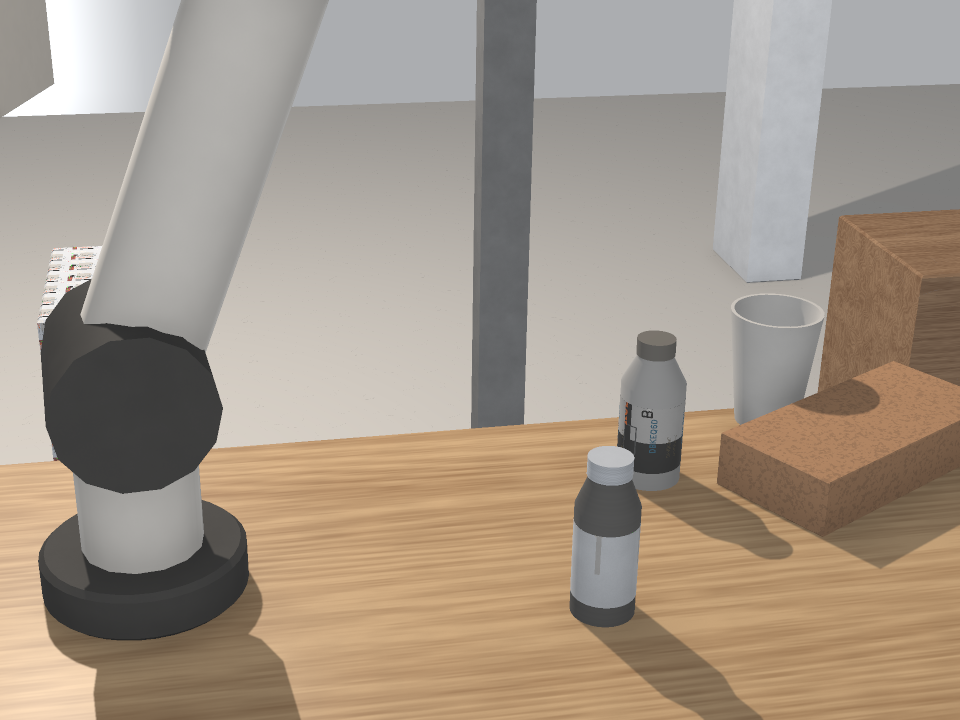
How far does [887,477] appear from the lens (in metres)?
1.09

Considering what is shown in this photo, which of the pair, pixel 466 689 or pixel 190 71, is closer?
pixel 190 71

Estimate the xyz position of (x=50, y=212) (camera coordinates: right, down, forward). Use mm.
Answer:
(-1244, -427, 4173)

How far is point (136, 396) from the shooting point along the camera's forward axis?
2.862ft

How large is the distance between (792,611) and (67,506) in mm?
538

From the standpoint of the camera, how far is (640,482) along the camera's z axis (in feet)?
3.68

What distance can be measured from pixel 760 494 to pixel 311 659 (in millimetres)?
381

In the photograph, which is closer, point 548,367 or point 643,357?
point 643,357

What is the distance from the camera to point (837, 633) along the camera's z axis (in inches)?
37.43

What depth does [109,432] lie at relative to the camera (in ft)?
2.88

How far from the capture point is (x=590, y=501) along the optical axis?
0.93m

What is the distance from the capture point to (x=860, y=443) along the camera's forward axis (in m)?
1.10

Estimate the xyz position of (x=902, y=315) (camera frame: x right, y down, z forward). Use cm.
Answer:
(69.8, -7.3, 237.9)

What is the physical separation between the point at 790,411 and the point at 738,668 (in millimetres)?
295

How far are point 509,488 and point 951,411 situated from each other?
1.186 ft

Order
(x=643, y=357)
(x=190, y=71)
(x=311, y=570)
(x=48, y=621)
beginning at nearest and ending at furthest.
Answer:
(x=190, y=71) < (x=48, y=621) < (x=311, y=570) < (x=643, y=357)

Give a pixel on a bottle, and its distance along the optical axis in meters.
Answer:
(653, 411), 1.095 meters

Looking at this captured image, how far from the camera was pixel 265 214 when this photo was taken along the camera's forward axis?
4.18 m
